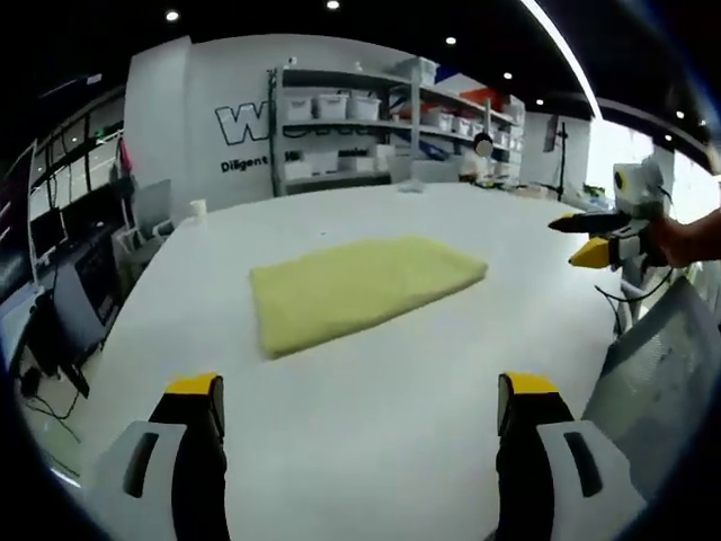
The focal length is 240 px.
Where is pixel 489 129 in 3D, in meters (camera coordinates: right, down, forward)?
(1.997, -2.267, 2.978)

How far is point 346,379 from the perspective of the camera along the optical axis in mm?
215

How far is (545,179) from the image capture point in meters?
3.618

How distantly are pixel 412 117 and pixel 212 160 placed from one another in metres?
2.237

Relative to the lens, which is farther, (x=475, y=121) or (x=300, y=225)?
(x=475, y=121)

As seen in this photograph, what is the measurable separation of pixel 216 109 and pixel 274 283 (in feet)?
8.580

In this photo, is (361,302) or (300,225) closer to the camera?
(361,302)

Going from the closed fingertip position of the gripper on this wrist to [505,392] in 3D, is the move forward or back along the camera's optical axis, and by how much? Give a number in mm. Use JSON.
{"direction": "back", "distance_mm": 41}

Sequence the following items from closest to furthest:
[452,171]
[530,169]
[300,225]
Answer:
[300,225], [452,171], [530,169]

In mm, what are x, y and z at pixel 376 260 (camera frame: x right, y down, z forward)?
(21, -17, 423)

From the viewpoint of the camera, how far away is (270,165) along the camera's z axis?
2320 mm

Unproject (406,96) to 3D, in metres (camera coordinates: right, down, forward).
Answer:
(0.564, -2.391, 2.630)

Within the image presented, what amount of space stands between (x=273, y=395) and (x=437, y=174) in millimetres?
1650

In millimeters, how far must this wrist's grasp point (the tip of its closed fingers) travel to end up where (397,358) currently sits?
126

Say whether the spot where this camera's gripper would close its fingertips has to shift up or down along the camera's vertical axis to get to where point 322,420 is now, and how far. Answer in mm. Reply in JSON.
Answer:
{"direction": "down", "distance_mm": 78}

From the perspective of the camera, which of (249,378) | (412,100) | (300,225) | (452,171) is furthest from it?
(412,100)

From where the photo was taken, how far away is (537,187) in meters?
1.449

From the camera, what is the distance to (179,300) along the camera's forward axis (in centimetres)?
31.6

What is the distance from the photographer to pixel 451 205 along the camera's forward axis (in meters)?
0.867

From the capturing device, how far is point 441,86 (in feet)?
9.351

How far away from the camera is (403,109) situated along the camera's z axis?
8.932 ft

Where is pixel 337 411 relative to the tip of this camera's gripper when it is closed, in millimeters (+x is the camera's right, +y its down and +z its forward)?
(-22, 73, 58)

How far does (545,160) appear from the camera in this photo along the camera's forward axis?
3.563m

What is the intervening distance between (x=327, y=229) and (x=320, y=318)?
0.355 metres

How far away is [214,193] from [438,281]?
2.590 m

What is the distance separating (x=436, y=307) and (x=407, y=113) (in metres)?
3.218

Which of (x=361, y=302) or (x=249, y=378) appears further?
(x=361, y=302)
